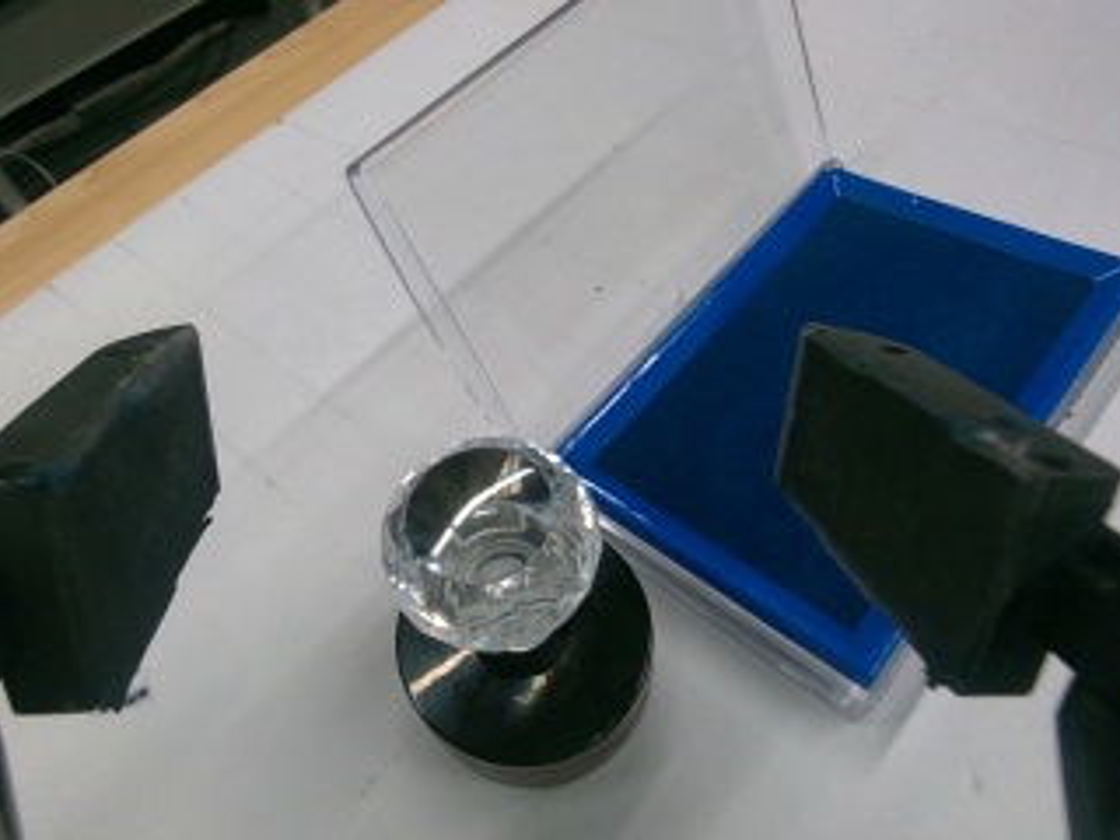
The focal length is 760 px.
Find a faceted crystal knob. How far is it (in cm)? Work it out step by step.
Pixel: (491, 540)
Edge pixels: (394, 497), (585, 592)
Apparent size = √((585 − 394)² + (592 − 497)²) = 213 px
Real size ≈ 3.3 cm
Depth = focal length × real size ÷ apparent size = 760 × 3.3 ÷ 213 = 11.8 cm
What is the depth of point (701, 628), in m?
0.171
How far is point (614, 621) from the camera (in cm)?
15.1
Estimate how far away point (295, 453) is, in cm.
22.3
